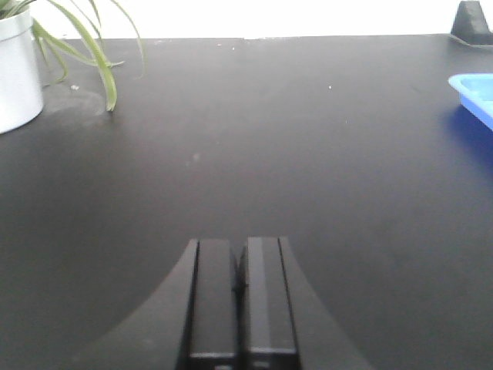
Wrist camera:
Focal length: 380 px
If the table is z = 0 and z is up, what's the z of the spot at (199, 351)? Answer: 6.1 inches
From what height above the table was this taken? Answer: 9.0 inches
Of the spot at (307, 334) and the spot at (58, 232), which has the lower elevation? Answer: the spot at (58, 232)
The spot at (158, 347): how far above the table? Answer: 6.4 inches
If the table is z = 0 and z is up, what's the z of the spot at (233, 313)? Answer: 6.0 inches
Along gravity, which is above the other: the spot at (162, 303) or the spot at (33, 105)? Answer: the spot at (162, 303)
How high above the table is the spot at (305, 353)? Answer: 6.3 inches
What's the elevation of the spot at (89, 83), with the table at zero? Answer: 0.0 inches
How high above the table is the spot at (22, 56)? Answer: 3.2 inches
